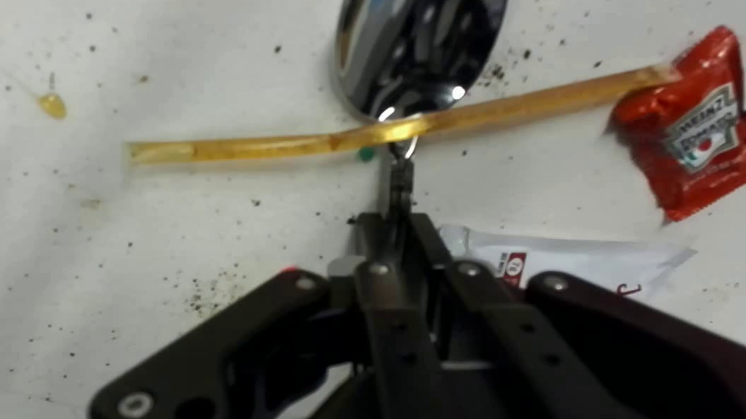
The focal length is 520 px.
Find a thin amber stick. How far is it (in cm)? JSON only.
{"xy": [266, 148], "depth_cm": 14.9}
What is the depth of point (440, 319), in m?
0.130
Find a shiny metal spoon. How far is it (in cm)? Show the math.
Location: (426, 34)
Edges: (334, 33), (498, 33)
Size in the image = 498 - 334 = 164 px
Physical size ≈ 4.3 cm
Depth = focal length × physical size / size in the image = 520 × 4.3 / 164 = 13.6 cm
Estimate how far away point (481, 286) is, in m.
0.121
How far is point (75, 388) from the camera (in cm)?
18.0
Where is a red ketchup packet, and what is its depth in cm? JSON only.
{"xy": [707, 132], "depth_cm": 17.1}
